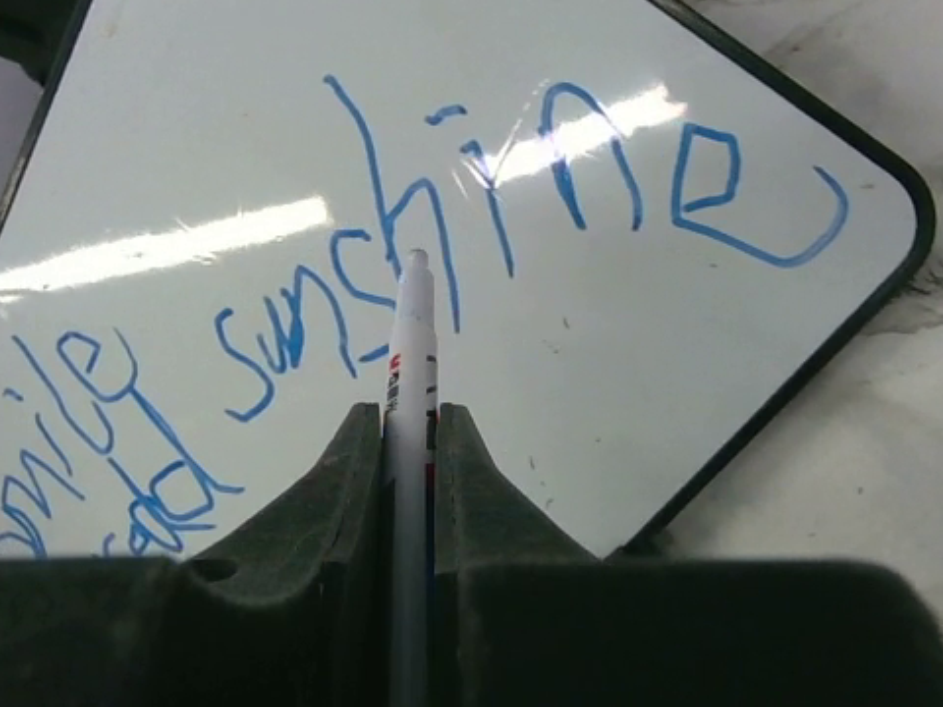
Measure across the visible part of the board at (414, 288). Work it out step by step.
Physical size ≈ 31.0 cm
Endpoints: (31, 133), (760, 428)
Apparent size = sqrt((760 - 31)^2 + (428 - 133)^2) = 786 px
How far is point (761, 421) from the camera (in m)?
0.263
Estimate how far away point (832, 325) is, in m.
0.248
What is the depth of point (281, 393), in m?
0.318
